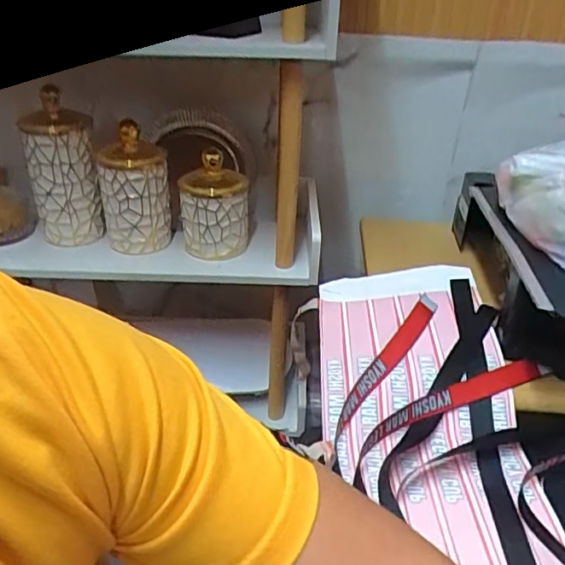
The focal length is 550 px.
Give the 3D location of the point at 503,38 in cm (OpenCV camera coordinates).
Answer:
(43.2, -47.6, 107.9)

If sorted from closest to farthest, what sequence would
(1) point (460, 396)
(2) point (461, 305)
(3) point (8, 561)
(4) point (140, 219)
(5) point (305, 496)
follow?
(3) point (8, 561)
(5) point (305, 496)
(1) point (460, 396)
(2) point (461, 305)
(4) point (140, 219)

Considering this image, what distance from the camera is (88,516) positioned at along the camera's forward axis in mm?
216

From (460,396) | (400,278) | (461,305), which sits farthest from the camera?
(400,278)

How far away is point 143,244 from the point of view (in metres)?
0.903

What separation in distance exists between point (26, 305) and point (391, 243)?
880 millimetres

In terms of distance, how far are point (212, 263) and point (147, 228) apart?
0.116 metres

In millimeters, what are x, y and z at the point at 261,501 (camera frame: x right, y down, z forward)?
(-10, 102, 257)

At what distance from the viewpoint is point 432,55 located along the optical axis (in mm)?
1221

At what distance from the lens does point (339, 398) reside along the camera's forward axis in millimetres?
612

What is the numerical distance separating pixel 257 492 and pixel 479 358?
45.4 centimetres

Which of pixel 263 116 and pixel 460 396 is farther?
pixel 263 116

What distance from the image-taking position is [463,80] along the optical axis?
3.695 feet

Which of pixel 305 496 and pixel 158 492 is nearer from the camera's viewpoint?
pixel 158 492

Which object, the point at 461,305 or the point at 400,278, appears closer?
the point at 461,305

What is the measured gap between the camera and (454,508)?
0.519 m

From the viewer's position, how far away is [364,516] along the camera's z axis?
28.8cm

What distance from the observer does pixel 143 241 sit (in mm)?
895

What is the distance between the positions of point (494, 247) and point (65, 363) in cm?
74.1

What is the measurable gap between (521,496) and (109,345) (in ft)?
1.477

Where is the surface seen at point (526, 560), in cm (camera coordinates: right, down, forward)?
(21.1, 24.1, 47.9)

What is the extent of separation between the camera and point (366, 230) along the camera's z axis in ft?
3.472

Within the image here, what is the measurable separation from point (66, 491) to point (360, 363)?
480 millimetres
